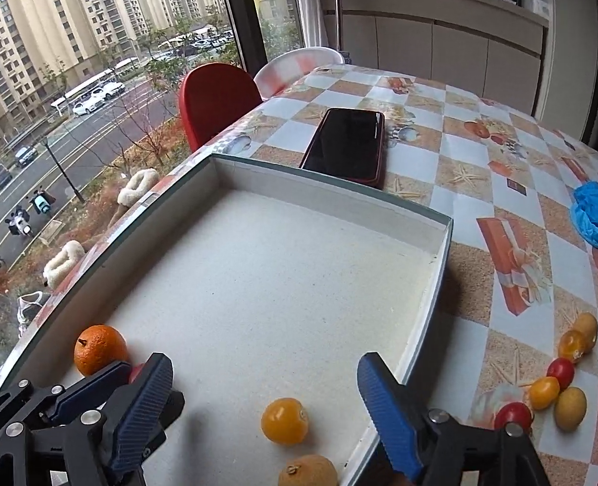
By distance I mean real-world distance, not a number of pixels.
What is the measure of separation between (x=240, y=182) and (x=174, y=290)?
117 millimetres

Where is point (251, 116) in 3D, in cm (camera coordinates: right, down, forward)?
(-6.0, -17.7, 37.7)

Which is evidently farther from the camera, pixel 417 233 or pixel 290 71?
pixel 290 71

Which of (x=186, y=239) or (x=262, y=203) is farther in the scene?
(x=262, y=203)

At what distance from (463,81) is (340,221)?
1.506m

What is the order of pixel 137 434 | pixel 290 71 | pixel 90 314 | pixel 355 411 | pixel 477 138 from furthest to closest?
pixel 290 71 → pixel 477 138 → pixel 90 314 → pixel 355 411 → pixel 137 434

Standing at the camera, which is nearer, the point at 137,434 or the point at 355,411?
the point at 137,434

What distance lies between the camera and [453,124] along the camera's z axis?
350 millimetres

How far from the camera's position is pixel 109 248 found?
186 millimetres

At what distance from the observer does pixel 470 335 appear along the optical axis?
0.512ft

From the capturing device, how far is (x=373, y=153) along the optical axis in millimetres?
283

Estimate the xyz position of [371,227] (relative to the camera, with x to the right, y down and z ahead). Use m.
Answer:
(0.055, -0.012, 0.218)

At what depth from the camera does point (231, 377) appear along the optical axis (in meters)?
0.149

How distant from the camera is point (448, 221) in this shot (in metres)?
0.175

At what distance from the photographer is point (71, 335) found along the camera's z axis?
164 millimetres

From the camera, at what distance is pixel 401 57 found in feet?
4.083

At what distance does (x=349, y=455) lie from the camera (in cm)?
11.6

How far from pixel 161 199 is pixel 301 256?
12.3 cm

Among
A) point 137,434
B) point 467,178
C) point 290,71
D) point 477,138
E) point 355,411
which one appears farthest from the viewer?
point 290,71

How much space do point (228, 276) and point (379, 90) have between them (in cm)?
41.3

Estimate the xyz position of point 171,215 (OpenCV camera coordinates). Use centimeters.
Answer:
(-10.8, -2.5, 23.3)

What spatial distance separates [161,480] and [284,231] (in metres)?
0.190

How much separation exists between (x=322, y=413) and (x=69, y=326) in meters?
0.189
